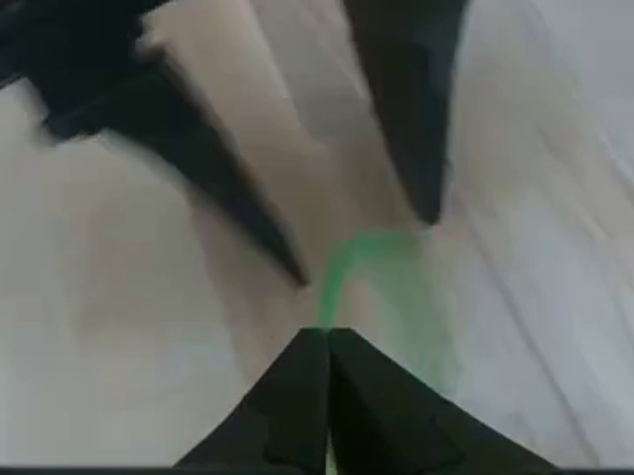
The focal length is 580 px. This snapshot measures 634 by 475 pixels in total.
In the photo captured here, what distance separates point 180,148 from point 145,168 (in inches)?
2.55

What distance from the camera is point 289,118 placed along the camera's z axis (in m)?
0.191

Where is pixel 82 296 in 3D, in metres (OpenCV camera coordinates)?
(-0.072, 0.018, 0.170)

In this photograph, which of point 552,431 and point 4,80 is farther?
point 552,431

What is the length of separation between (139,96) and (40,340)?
0.090 meters

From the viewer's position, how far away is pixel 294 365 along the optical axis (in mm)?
86

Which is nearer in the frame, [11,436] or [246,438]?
[246,438]

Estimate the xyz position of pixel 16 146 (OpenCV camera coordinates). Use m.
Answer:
(-0.104, -0.031, 0.192)

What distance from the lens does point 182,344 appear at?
6.43 inches

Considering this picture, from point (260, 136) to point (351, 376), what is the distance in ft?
0.393

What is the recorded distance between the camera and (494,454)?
62mm

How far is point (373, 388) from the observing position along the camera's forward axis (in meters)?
0.079

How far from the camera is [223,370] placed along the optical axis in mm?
160

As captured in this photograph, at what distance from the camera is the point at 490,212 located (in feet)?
0.573

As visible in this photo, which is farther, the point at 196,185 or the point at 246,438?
the point at 196,185

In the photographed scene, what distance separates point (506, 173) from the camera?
179 millimetres

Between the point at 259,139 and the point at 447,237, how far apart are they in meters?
0.067

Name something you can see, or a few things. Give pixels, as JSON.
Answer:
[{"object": "green rubber band", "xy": [362, 265]}]
